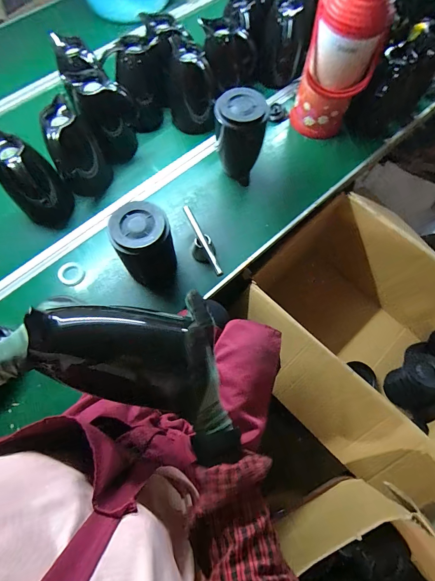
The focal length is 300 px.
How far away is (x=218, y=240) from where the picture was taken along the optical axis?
2.778ft

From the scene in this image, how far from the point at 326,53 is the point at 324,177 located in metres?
0.278

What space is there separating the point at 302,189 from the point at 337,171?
4.37 inches

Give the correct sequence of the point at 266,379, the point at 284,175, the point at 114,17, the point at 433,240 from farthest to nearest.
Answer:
the point at 433,240 → the point at 114,17 → the point at 284,175 → the point at 266,379

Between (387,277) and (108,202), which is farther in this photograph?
(387,277)

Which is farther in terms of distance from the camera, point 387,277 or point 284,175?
point 387,277

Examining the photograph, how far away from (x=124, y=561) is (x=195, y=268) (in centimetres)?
61.2

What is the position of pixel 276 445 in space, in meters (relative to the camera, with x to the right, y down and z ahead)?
(0.278, 0.720, 1.384)

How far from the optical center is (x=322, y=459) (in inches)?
50.07

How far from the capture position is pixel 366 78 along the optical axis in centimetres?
75.0

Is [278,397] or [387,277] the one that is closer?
[278,397]

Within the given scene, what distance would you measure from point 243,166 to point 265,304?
387 millimetres

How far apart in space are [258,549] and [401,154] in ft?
6.738

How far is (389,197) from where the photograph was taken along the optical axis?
1.309 metres

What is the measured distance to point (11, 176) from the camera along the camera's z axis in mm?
696

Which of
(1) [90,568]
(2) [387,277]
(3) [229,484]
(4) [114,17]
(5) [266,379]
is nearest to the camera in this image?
(1) [90,568]

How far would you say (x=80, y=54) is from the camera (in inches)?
29.95

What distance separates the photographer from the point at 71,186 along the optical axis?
0.848m

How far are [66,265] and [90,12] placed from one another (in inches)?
38.34

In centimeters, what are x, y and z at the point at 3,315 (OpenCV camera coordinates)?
(-49.7, 6.1, 71.8)

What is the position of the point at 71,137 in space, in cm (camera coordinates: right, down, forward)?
(-33.5, -35.2, 72.7)

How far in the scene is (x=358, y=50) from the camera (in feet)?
2.319

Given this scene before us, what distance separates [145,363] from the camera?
385 mm
